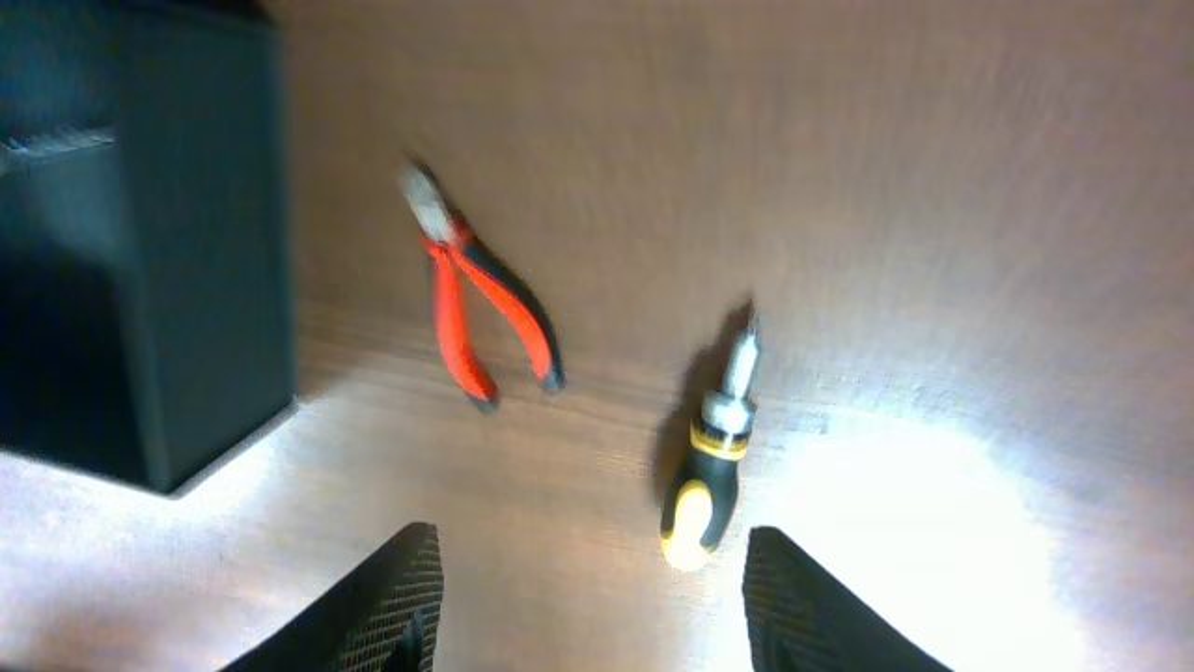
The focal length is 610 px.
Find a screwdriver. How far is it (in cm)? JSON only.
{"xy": [702, 495], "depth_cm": 25.6}
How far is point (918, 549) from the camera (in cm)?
27.9
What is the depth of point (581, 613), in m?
0.33
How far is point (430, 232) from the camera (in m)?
0.27
